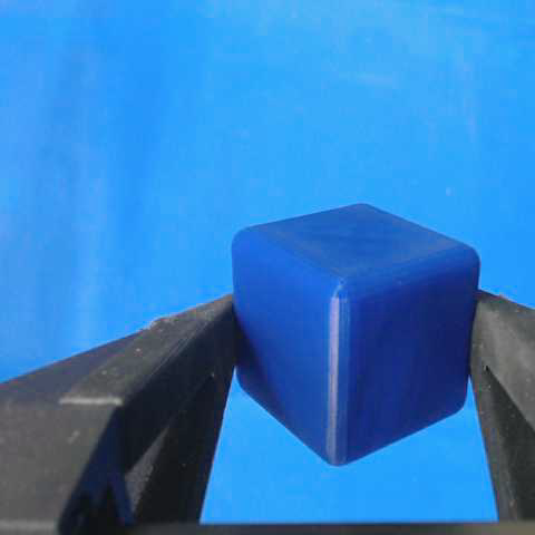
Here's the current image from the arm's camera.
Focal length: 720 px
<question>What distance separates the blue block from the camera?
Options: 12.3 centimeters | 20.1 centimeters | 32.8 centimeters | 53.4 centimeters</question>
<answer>12.3 centimeters</answer>
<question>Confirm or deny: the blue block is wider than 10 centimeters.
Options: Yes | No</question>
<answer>No</answer>
